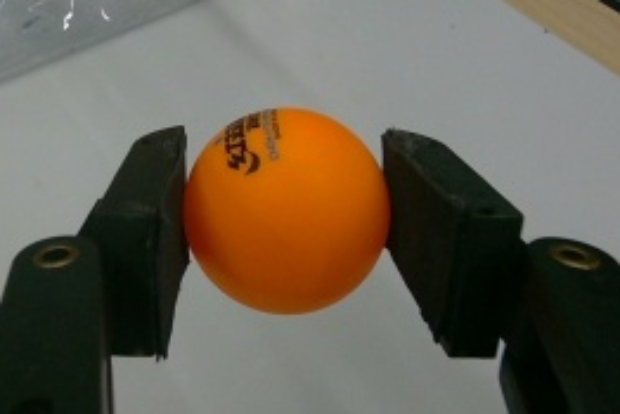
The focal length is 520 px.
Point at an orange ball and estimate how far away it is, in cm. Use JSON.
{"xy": [287, 209], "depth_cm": 8.1}
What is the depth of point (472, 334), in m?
0.075
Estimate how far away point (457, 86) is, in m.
0.284
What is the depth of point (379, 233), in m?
0.089
